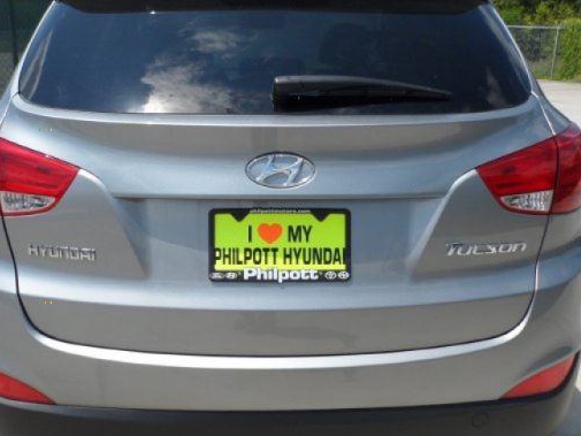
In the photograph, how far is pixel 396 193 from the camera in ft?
6.95

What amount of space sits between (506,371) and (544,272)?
0.30m

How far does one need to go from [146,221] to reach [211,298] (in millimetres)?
260

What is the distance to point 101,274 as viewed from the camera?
2.12 metres

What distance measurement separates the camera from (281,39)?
229cm

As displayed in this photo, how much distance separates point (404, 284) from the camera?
214 cm

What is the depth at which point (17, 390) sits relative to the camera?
2.23 metres

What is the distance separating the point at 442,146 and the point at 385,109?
0.18m

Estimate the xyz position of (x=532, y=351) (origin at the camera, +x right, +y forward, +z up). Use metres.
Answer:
(0.67, 2.27, -0.37)

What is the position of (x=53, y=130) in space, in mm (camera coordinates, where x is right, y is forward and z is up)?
(-631, 2163, 233)

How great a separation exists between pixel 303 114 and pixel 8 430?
1215mm

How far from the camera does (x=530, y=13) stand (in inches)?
2463

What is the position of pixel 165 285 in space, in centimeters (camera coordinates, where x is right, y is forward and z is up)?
(-32, 210, -18)

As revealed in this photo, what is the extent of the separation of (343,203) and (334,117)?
0.23 meters

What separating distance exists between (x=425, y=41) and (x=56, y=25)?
1095 mm

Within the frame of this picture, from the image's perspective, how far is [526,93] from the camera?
94.9 inches

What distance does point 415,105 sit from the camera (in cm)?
222

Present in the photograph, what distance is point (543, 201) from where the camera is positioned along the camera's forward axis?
7.45 ft
